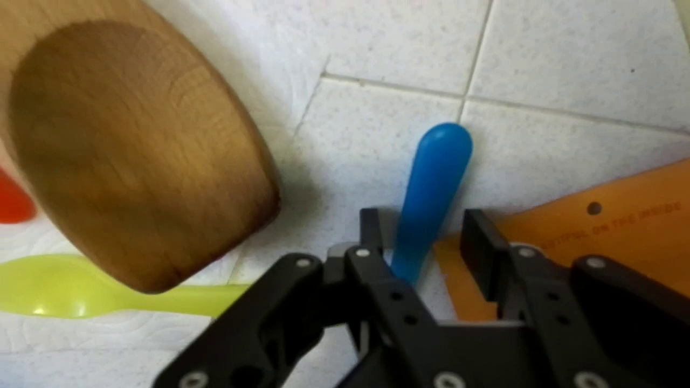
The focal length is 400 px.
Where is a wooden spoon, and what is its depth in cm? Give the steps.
Position in the image: (139, 157)
Edge pixels: (35, 201), (199, 52)
Span in the image = √((199 - 35)² + (201 - 52)²) = 222 px
Real span ≈ 6.7 cm
Distance = focal length · real span / span in the image = 400 · 6.7 / 222 = 12.1 cm
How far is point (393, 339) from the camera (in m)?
0.08
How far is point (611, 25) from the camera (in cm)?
14.2
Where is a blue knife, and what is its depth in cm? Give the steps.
Position in the image: (434, 182)
Edge pixels: (405, 194), (449, 210)
Span in the image = √((449 - 405)² + (210 - 194)²) = 47 px
Real span ≈ 2.0 cm
Distance = focal length · real span / span in the image = 400 · 2.0 / 47 = 17.0 cm
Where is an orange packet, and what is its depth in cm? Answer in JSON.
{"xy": [603, 221], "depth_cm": 16.5}
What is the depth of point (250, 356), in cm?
8.4
